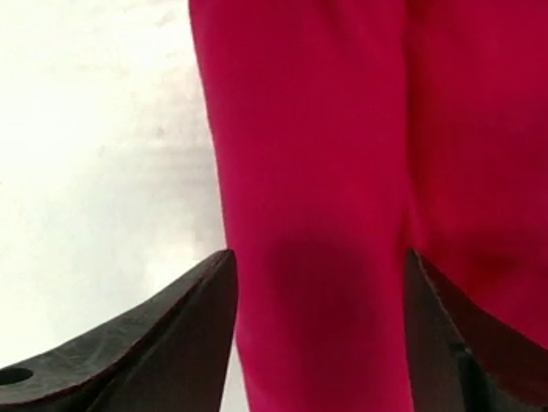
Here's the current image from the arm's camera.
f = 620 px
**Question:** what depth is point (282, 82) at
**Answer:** 16.0 centimetres

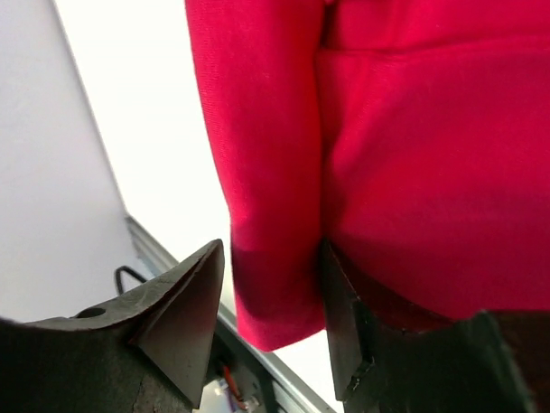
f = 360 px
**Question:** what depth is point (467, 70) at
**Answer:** 7.5 centimetres

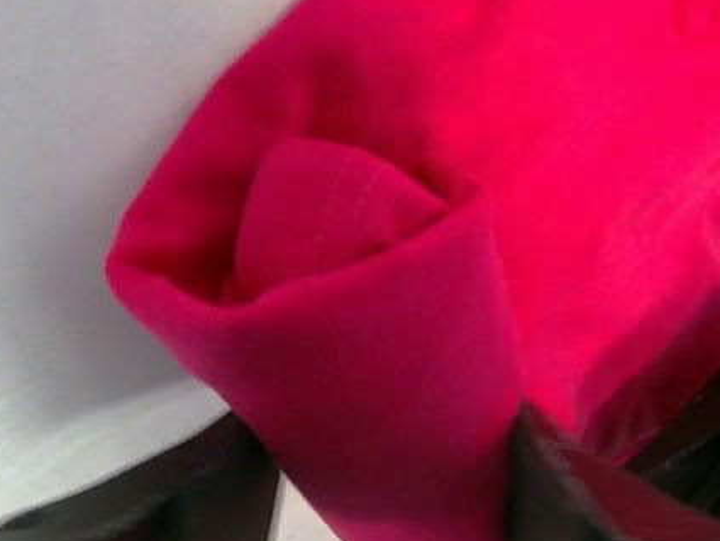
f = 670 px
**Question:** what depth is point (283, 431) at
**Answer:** 11.0 centimetres

